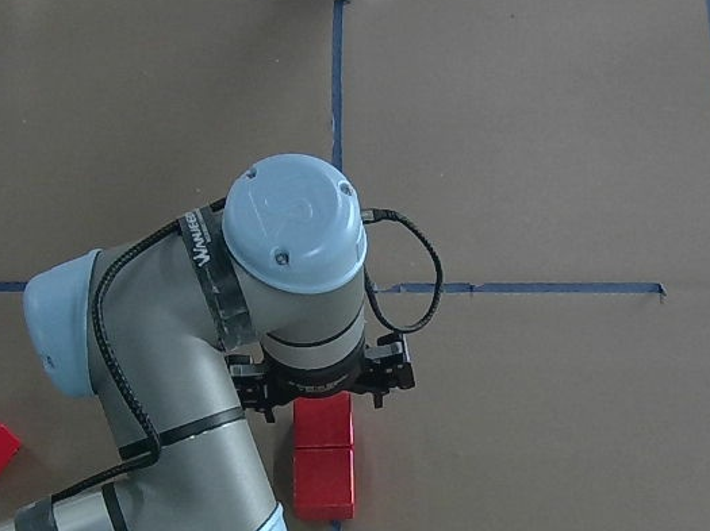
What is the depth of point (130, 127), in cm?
96.5
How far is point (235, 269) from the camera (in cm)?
52.0
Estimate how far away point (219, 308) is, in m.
0.53
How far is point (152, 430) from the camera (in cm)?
51.6
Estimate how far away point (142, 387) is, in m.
0.52
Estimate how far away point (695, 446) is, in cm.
84.8
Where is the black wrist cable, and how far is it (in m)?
(368, 215), 0.928 m
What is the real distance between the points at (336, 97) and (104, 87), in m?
0.24
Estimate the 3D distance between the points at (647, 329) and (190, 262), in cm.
51.8
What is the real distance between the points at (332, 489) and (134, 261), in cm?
31.6
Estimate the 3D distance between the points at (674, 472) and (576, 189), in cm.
29.9
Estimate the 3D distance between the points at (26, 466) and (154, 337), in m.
0.37
